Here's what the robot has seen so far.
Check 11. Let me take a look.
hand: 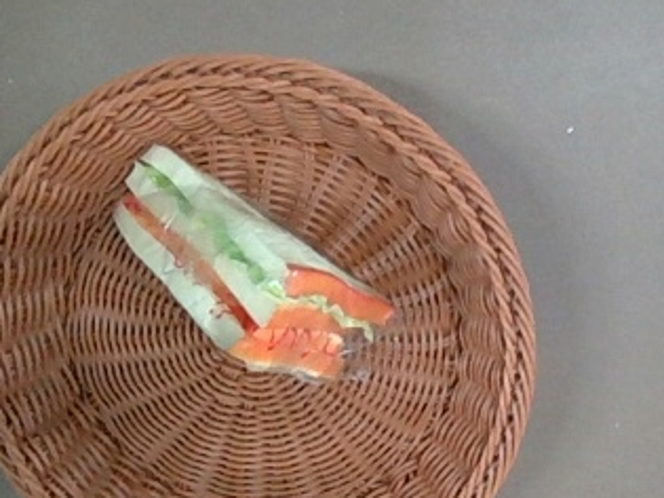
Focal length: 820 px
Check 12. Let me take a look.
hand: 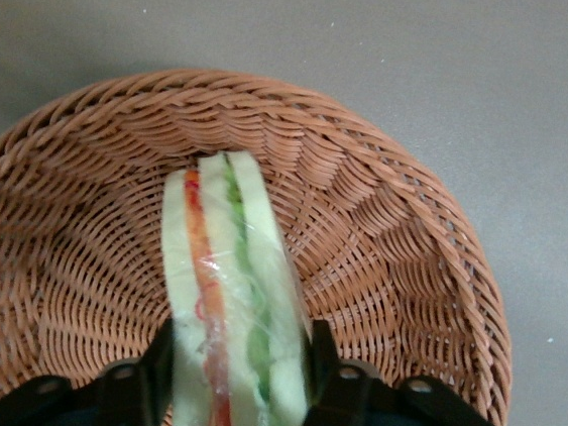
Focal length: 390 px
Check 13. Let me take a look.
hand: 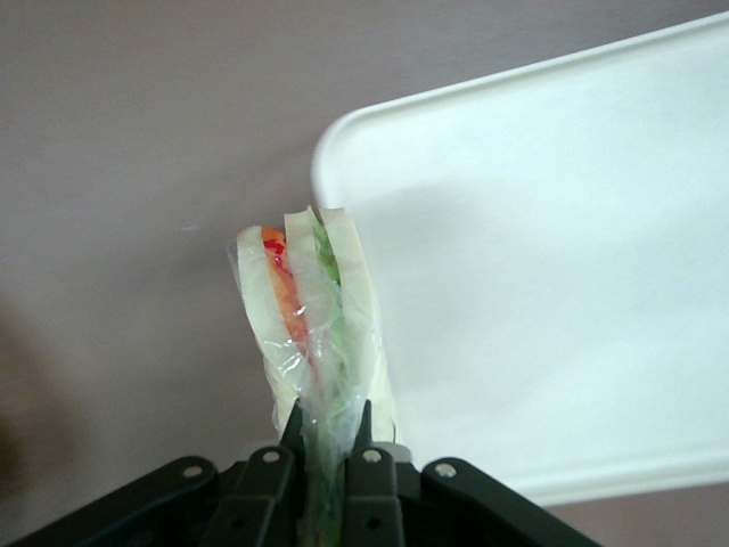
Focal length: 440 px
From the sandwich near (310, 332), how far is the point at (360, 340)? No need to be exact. 17 mm
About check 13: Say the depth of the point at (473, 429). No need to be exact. 289 mm
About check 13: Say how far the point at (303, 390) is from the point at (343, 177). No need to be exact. 142 mm
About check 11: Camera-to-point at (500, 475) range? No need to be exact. 407 mm
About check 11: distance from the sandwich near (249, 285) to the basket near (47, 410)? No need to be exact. 187 mm
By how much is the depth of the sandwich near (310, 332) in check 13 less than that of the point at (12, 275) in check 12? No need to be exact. 68 mm
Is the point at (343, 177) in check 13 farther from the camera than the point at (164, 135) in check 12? yes
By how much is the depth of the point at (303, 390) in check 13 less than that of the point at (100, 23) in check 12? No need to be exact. 74 mm
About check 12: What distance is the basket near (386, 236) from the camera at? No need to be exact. 202 mm
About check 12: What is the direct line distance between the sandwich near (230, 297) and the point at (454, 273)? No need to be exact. 99 mm
